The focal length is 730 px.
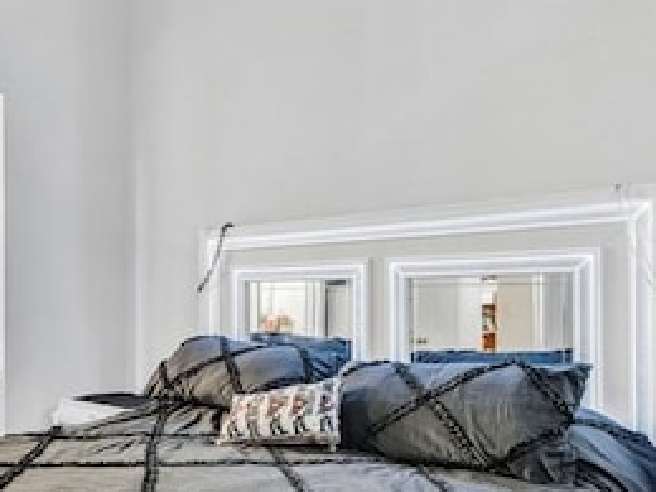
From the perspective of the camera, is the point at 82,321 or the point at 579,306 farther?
the point at 82,321

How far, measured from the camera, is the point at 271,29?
3.47 meters

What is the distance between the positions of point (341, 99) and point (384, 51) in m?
0.26

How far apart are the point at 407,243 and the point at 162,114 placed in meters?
1.61

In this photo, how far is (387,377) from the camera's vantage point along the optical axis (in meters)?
2.36

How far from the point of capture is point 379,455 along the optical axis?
2.21m

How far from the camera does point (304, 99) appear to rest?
11.0 feet

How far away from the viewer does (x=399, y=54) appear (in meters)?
3.11

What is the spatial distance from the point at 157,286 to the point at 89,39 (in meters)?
1.38

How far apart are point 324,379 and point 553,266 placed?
86cm

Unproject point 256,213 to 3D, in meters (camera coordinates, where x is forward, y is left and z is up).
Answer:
(3.46, 0.35, 0.15)

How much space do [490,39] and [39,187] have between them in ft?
7.16

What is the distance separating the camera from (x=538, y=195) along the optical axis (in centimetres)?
271

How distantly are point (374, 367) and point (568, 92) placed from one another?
117 cm

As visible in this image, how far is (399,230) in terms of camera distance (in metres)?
2.98

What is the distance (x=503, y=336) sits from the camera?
2.77m

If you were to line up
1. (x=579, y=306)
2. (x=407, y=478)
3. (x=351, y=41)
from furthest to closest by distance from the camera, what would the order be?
(x=351, y=41) → (x=579, y=306) → (x=407, y=478)

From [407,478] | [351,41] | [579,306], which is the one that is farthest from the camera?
[351,41]

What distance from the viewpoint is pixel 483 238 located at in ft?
9.24

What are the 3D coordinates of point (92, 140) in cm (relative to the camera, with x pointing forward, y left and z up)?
(383, 128, 57)

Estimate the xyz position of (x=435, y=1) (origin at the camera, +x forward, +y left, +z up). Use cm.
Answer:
(305, -38, 94)

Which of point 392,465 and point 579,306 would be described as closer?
point 392,465

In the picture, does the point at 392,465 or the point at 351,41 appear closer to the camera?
the point at 392,465
